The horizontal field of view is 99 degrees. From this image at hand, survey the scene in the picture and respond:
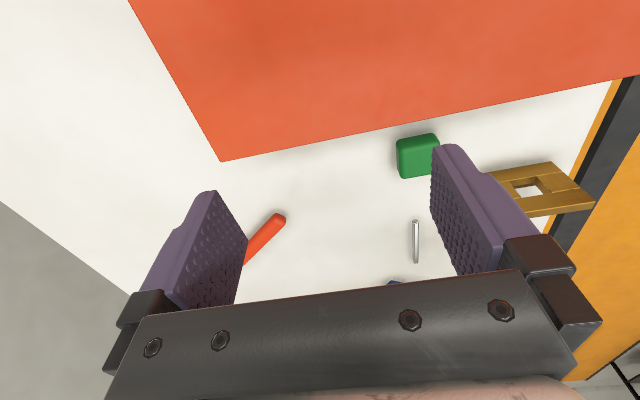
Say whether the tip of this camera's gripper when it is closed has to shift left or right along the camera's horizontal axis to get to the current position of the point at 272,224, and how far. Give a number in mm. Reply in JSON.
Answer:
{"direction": "left", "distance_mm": 92}

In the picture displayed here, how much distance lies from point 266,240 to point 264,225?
3.5cm

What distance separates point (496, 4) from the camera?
180 millimetres

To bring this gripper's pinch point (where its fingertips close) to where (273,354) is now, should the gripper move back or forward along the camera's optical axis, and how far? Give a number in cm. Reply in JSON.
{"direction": "back", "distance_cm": 7.2}

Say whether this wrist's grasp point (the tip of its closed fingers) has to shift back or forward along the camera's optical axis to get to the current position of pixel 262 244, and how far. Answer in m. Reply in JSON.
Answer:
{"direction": "forward", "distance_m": 0.424}

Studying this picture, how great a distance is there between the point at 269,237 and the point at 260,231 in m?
0.021

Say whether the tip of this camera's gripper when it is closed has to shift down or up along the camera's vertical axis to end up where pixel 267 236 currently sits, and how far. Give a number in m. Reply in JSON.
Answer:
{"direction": "down", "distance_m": 0.071}

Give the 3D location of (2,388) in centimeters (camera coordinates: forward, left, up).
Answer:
(128.7, 148.1, -87.9)

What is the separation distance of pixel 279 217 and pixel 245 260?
5.80 inches

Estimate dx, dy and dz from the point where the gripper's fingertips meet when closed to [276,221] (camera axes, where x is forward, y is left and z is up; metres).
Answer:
(0.381, 0.084, -0.040)

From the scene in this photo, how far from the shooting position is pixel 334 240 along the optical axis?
0.587 metres

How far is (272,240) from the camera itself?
1.921 feet

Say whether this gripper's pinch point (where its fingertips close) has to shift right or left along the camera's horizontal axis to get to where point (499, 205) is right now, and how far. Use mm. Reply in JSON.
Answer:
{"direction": "right", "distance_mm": 50}

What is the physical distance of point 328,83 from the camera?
213mm

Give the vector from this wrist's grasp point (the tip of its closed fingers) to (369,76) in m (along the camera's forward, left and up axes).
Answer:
(0.078, -0.034, 0.094)

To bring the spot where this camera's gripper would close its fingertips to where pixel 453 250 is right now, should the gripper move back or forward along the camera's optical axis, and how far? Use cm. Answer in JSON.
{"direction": "back", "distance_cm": 2.5}

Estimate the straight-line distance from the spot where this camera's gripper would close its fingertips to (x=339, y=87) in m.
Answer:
0.121

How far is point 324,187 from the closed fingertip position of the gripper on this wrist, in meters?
0.358

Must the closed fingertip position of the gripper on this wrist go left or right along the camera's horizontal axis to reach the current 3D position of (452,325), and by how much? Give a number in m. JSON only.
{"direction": "right", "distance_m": 0.023}

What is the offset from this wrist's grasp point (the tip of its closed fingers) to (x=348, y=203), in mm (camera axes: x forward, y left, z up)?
(384, -50, -6)
